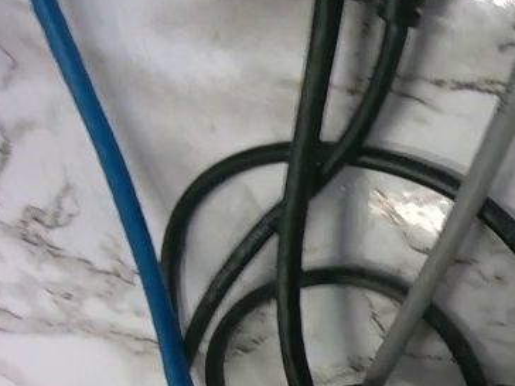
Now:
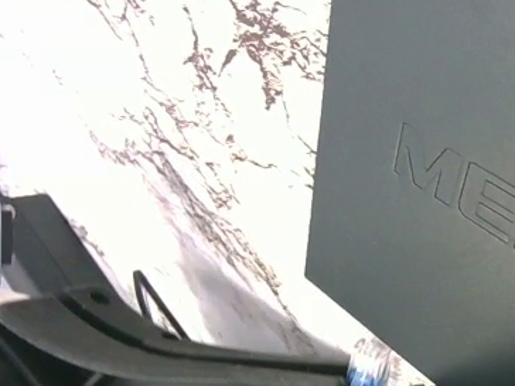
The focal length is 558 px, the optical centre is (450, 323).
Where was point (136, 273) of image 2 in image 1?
out of view
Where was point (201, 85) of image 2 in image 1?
out of view
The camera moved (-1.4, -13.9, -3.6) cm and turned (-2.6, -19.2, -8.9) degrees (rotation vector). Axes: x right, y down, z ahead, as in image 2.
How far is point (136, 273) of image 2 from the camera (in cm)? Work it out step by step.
In image 1: out of view, so can't triangulate
Depth: about 28.6 cm
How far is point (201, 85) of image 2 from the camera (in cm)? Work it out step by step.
In image 1: out of view, so can't triangulate
Depth: about 19.7 cm
